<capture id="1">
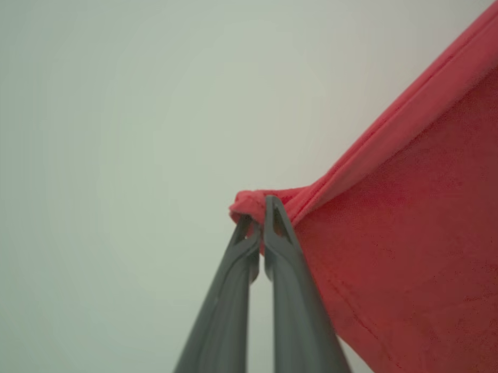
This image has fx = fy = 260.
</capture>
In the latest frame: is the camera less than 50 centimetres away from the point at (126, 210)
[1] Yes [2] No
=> 1
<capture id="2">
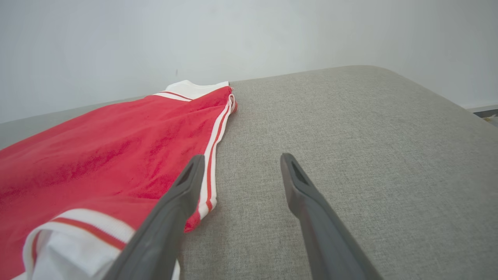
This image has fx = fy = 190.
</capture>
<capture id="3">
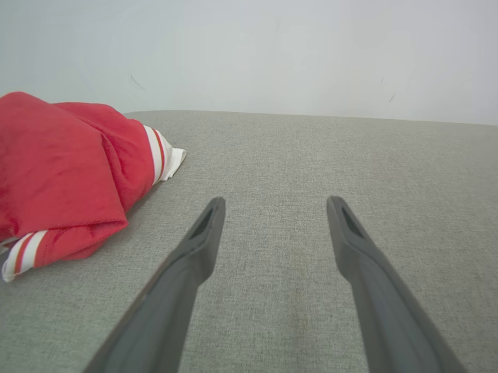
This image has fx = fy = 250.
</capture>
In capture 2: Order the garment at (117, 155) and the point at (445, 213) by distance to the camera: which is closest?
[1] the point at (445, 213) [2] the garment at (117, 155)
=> 1
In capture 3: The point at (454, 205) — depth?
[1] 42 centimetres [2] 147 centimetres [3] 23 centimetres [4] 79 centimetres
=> 3
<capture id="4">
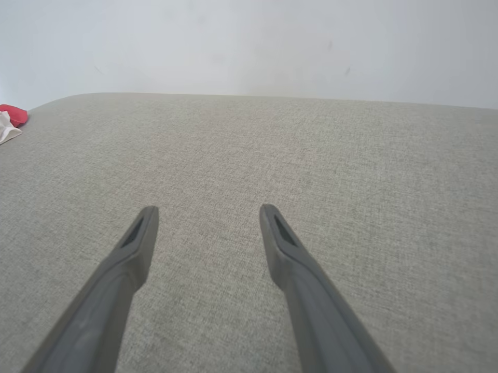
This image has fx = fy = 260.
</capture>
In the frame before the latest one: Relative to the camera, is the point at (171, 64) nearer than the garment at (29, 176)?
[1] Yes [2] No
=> 2
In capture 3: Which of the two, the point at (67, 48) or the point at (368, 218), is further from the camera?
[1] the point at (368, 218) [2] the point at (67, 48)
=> 2
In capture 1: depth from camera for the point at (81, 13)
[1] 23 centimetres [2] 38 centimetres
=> 2
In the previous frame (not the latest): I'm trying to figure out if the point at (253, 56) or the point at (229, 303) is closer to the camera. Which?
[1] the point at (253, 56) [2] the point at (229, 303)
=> 2
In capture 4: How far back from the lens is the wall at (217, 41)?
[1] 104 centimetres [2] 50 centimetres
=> 2
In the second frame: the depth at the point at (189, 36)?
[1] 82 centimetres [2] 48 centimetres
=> 2
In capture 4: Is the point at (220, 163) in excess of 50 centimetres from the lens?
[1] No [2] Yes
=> 1
